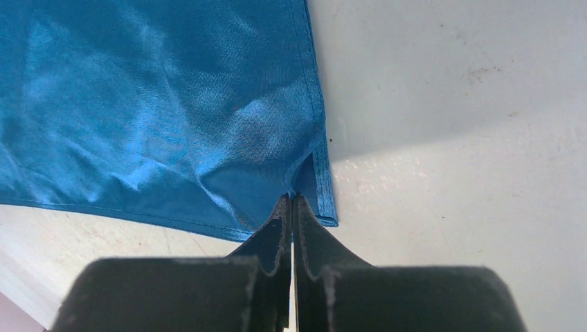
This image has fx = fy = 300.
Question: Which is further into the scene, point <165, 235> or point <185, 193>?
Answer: point <165, 235>

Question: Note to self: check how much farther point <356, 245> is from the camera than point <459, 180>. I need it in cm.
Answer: 4.5

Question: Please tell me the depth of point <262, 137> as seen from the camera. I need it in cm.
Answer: 15.8

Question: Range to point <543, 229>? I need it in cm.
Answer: 13.3

